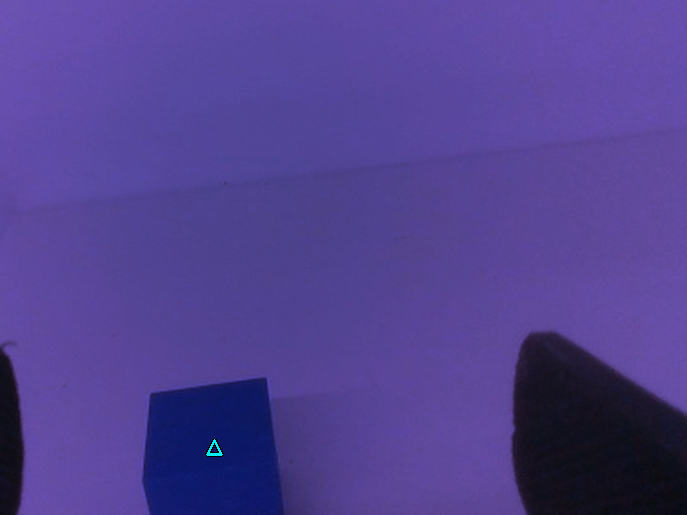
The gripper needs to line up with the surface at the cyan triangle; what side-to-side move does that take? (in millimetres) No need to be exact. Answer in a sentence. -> The side offset from the fingertips to the surface at the cyan triangle works out to 15 millimetres left.
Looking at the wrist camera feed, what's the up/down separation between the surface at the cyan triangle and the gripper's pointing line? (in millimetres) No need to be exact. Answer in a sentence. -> The up/down move of the end effector in its own frame that lines it up with the surface at the cyan triangle is 135 millimetres down.
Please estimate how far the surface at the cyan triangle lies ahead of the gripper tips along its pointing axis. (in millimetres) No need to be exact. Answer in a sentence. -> Along the tool axis, the surface at the cyan triangle sits beyond the tool tip by 153 millimetres.
